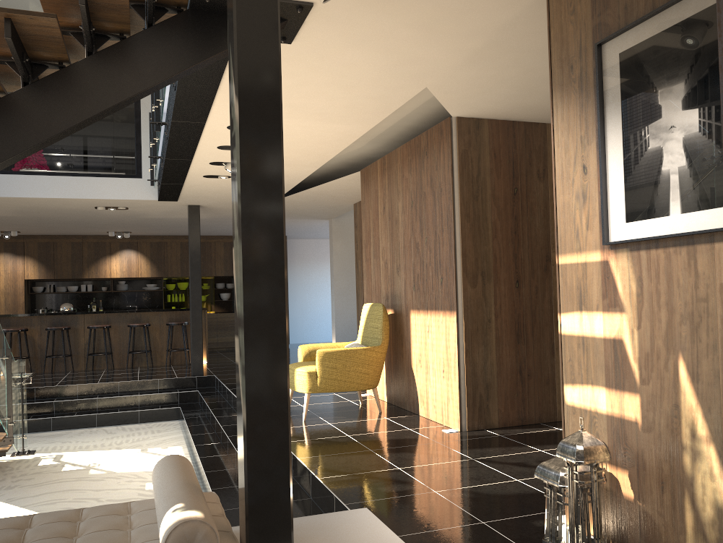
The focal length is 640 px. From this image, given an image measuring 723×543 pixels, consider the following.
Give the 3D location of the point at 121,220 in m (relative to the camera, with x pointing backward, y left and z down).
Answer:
(-11.78, 4.40, -0.94)

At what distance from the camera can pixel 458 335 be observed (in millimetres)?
5485

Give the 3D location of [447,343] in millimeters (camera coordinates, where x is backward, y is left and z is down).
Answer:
(-5614, -755, 628)

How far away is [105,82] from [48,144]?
0.42 metres

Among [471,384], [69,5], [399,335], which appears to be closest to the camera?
[69,5]

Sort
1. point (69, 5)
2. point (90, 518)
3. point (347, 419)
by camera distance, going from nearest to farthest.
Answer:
point (90, 518), point (69, 5), point (347, 419)

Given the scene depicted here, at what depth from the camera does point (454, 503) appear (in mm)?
3573

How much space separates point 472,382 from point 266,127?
11.8ft

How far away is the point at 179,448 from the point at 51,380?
12.1ft

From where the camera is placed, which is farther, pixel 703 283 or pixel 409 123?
pixel 409 123

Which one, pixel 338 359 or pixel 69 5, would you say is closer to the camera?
pixel 69 5

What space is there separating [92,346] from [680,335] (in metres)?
10.8

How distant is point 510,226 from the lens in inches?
222

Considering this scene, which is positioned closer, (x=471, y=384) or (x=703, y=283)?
(x=703, y=283)

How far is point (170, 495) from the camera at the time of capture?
7.58 ft

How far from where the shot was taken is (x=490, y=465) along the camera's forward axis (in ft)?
14.3

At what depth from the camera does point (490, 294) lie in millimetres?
5553

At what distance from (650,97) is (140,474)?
5767 mm

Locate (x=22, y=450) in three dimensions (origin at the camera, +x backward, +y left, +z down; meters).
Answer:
(-7.42, 3.93, 2.08)

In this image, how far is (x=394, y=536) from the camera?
2864 mm

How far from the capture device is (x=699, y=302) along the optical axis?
242 cm

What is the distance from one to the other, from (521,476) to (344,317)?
853 cm

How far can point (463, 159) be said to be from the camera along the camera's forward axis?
18.1 feet
